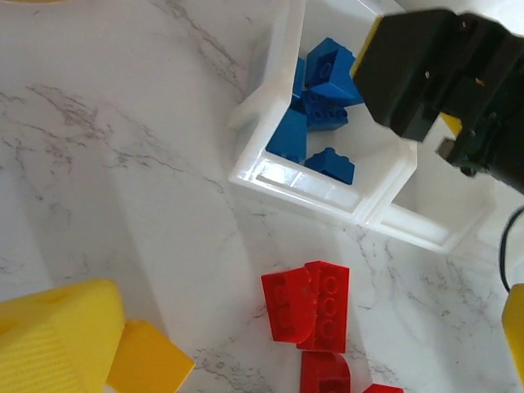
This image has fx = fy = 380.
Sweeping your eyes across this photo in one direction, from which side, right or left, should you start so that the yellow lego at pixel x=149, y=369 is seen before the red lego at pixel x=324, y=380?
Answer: left
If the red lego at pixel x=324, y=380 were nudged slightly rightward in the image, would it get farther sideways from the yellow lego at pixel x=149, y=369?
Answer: yes
